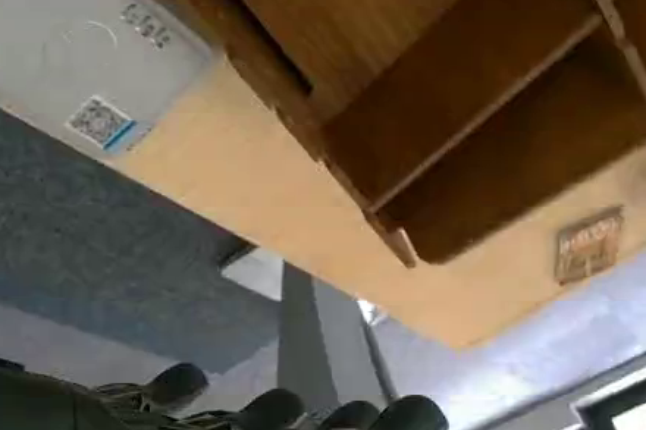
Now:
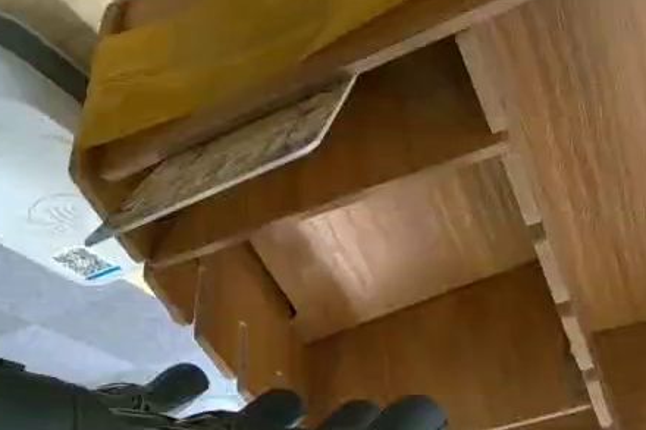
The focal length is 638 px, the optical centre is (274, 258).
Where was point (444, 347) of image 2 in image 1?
[455, 52]
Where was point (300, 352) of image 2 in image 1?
[325, 126]
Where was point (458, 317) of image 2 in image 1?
[460, 26]
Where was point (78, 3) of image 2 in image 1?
out of view
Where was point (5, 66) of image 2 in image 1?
out of view
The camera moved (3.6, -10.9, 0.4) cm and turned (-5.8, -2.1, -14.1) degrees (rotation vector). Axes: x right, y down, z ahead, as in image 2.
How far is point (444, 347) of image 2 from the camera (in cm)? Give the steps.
In image 1: (455, 52)
Lens distortion: small
Corrected for the turn = (455, 52) rotated by (5.8, 2.1, 14.1) degrees = (543, 32)
Disparity in y = 32 - 347 = -315 px
Pixels from centre = 32 - 258 = -226 px
Depth = (focal length × move down - pixels from centre × move ahead) / disparity = (638 × (-10.9) - (-226) × 0.4) / (-315) = (-6954.2 - (-90.4)) / (-315) = -6863.8 / (-315) = 21.8 cm
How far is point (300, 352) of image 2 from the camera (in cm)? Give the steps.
In image 1: (325, 126)
Lens distortion: small
Corrected for the turn = (325, 126) rotated by (5.8, 2.1, 14.1) degrees = (390, 77)
Disparity in y = 77 - 352 = -275 px
Pixels from centre = 77 - 258 = -181 px
Depth = (focal length × move down - pixels from centre × move ahead) / disparity = (638 × (-10.9) - (-181) × 0.4) / (-275) = (-6954.2 - (-72.4)) / (-275) = -6881.8 / (-275) = 25.0 cm
